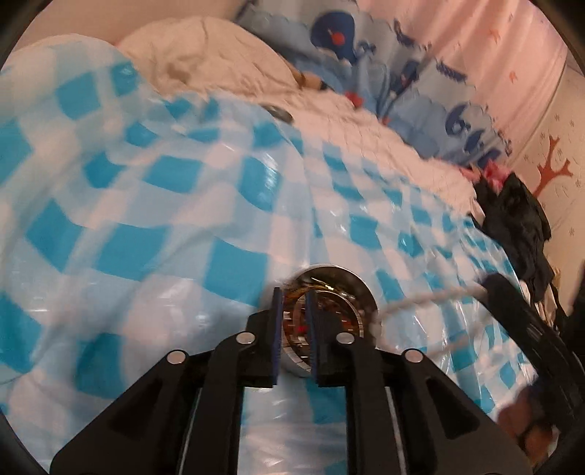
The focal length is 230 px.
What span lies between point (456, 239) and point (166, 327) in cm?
56.6

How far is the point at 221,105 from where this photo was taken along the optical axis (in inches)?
13.15

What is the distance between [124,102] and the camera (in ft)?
0.70

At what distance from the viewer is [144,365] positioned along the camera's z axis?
11.8 cm

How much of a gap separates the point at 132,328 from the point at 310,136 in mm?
507

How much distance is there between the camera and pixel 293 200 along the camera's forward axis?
27.0cm

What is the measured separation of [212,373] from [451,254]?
0.47m

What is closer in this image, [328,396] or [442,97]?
[328,396]

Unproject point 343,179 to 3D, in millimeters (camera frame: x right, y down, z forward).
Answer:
(108, -118, 438)

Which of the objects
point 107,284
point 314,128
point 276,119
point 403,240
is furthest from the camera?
point 314,128

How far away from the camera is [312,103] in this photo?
0.64 metres

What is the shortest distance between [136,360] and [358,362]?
152mm

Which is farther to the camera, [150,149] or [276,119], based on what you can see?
[276,119]

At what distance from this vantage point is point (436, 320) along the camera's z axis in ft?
0.81

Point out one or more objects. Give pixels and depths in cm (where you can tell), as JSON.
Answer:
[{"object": "blue-and-white checked plastic sheet", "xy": [154, 219], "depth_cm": 17.0}, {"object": "round silver metal tin", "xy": [357, 287], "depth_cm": 20.0}, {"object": "white bead strand", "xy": [431, 298]}]

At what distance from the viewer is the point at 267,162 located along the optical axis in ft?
0.85

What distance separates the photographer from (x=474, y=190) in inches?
33.54

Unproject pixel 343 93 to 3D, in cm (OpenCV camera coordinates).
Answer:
(22.6, -61.2, 79.9)
